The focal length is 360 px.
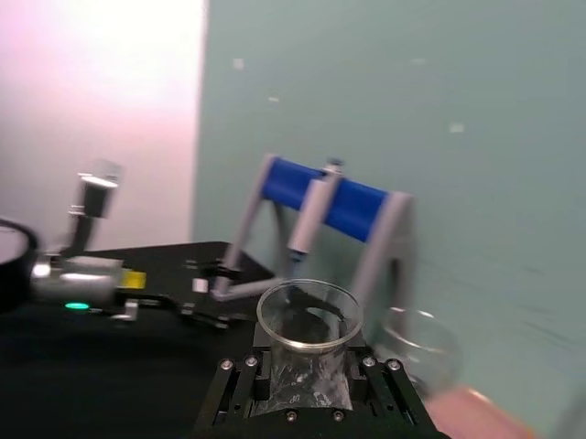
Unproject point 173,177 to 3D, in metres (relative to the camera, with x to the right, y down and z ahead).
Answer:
(-0.358, -0.128, 1.098)

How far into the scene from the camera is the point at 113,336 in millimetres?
515

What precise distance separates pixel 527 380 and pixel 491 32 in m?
0.40

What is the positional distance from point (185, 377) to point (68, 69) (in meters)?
0.82

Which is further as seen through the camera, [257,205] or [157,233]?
[157,233]

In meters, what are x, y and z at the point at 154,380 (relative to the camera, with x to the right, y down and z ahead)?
(-0.170, 0.200, 0.446)

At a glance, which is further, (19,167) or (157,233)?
(157,233)

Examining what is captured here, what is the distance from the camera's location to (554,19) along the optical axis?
36.9 centimetres

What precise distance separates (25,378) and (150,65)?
81.4 cm

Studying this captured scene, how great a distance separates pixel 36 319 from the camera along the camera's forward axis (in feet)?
1.71

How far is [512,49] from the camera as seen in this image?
0.40 m

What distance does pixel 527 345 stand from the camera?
0.40m

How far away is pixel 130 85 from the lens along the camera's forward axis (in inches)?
37.55

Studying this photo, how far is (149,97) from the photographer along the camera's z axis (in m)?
0.99

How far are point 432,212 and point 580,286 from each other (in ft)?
0.59

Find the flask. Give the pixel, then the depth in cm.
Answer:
(309, 315), 17.7 cm

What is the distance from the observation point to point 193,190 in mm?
1144

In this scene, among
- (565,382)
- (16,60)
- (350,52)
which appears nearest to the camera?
(565,382)
